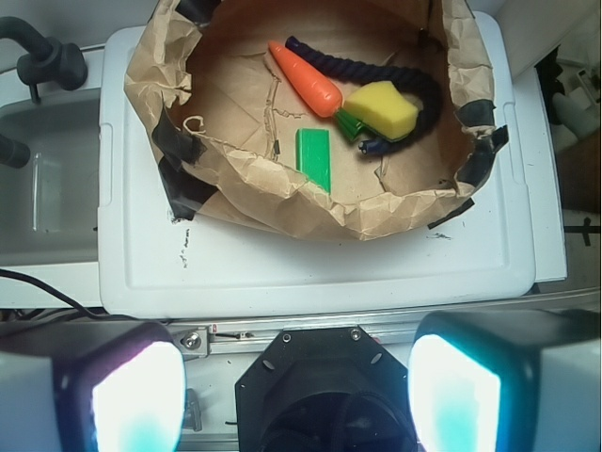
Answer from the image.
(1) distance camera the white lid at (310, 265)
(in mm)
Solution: 290
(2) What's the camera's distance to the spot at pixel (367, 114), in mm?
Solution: 268
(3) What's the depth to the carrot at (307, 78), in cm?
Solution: 28.2
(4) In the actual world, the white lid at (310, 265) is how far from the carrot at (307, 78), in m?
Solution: 0.172
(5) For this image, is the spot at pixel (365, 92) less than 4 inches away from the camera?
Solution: no
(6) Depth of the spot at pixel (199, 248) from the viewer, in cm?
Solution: 29.2
